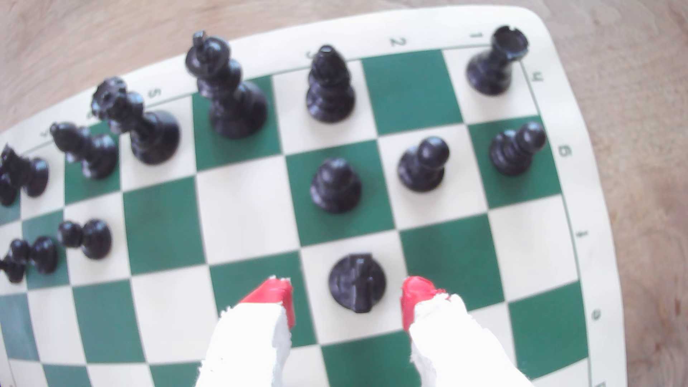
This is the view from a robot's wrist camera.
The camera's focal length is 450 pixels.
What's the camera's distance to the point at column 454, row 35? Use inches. Depth: 7.3 in.
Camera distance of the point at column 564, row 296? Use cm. It's about 16.4 cm away.
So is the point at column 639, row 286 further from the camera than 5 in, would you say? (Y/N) Y
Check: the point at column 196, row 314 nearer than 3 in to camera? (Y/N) N
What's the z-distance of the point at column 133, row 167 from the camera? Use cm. Somewhere near 16.8 cm.
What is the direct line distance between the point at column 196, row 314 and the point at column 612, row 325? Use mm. About 178 mm.
